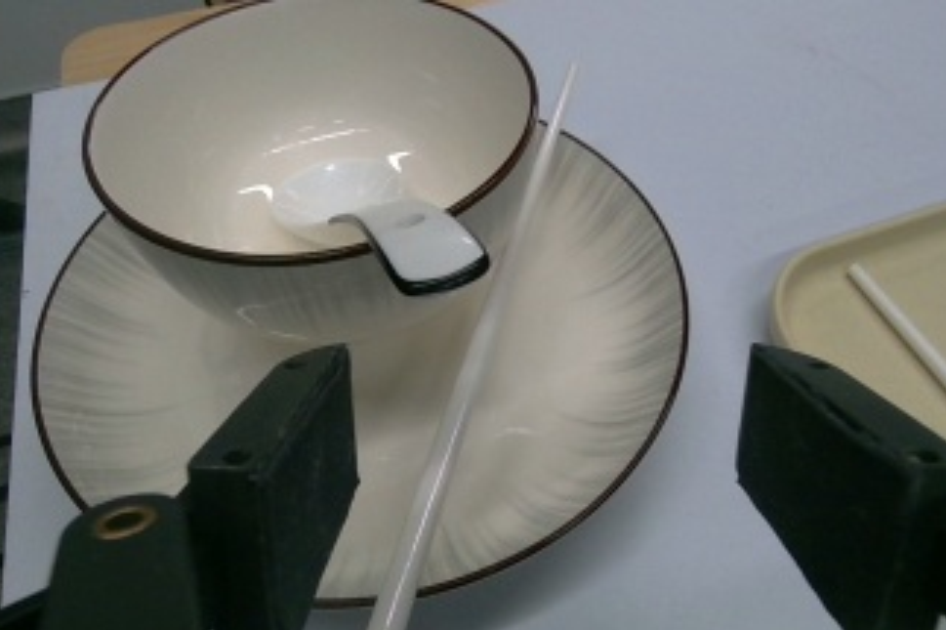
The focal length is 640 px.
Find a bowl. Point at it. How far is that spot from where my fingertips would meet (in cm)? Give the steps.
Where the fingertips would meet: pixel (537, 394), depth ≈ 11.4 cm
Bowl: pixel (303, 109), depth ≈ 20.1 cm
Ahead = object depth - fingertip depth = 20.1 - 11.4 = 8.7 cm
Right of the fingertips ≈ -6.7 cm
Down from the fingertips ≈ -8.4 cm
Straight-line distance = √(ahead² + right² + down²) = √(8.7² + (-6.7)² + (-8.4)²) = 13.8 cm
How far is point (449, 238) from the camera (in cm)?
11.7
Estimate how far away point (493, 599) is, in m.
0.163
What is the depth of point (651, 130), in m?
0.270
